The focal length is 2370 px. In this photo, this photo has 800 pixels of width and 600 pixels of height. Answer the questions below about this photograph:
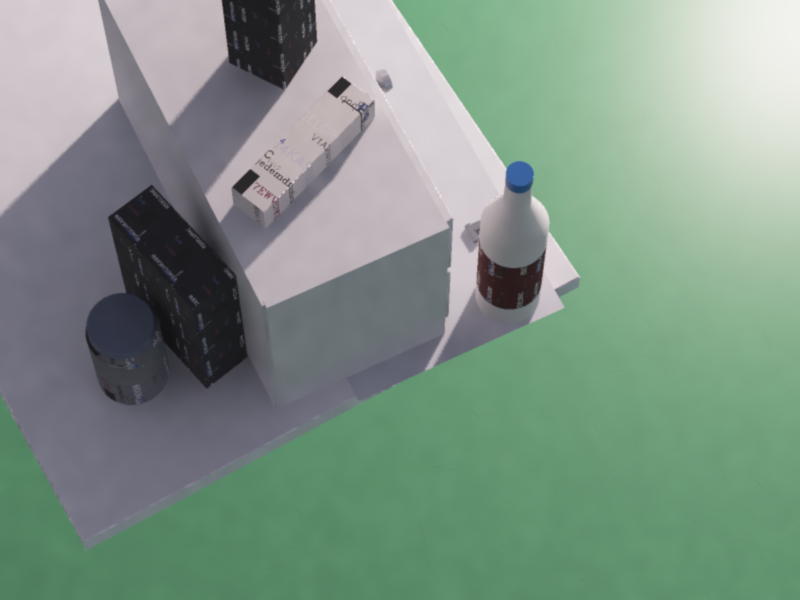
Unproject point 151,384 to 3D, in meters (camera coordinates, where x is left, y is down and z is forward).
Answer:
(0.281, 0.096, 2.681)

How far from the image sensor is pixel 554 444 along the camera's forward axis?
3.40 meters

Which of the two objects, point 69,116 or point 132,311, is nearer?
point 132,311

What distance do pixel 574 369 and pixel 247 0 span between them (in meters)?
1.15

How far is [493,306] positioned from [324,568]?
2.378 feet

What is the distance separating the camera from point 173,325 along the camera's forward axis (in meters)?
2.65

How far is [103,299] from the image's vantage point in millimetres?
2619

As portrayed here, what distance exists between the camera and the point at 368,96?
8.307ft

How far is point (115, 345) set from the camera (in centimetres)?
259.5

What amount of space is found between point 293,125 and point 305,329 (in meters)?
0.22

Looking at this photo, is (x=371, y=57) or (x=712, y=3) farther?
(x=712, y=3)

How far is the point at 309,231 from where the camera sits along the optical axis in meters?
2.51

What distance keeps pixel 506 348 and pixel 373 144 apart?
956 mm

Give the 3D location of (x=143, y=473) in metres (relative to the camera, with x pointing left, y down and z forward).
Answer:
(0.291, 0.197, 2.682)

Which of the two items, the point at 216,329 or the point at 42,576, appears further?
the point at 42,576

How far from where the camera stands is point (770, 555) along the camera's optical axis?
332.5 cm

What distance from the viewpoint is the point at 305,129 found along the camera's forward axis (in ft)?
8.25
